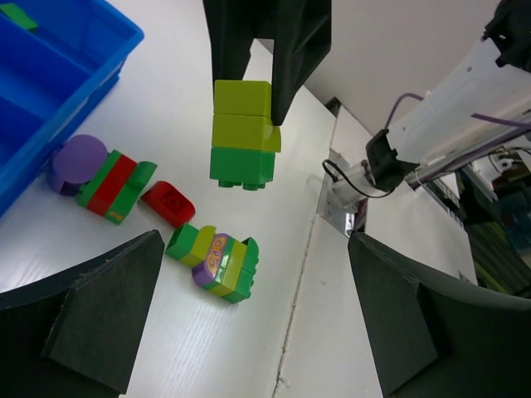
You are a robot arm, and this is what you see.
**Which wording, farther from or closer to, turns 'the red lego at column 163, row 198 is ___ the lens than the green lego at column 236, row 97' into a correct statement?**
farther from

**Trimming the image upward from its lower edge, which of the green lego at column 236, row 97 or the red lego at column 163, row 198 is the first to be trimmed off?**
the red lego

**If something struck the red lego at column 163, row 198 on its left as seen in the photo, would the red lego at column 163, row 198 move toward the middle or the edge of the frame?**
the middle

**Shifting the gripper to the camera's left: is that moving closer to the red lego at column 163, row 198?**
yes

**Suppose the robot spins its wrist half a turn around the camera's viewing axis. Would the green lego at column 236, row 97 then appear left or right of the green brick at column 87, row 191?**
left

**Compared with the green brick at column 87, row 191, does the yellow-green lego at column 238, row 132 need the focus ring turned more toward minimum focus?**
yes

